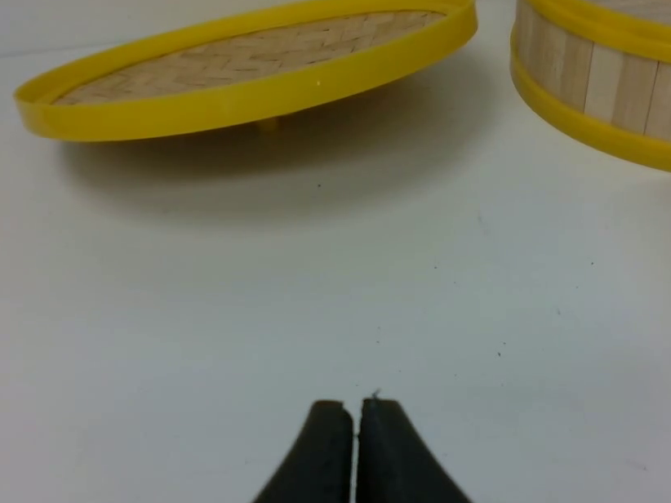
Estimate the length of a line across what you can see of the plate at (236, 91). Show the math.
Actual span ≈ 22.0 cm
Edge pixels: (22, 118), (476, 19)
Apparent span = √((476 - 22)² + (118 - 19)²) = 465 px
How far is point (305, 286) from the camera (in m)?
0.334
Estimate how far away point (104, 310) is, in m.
0.332
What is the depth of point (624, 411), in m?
0.268
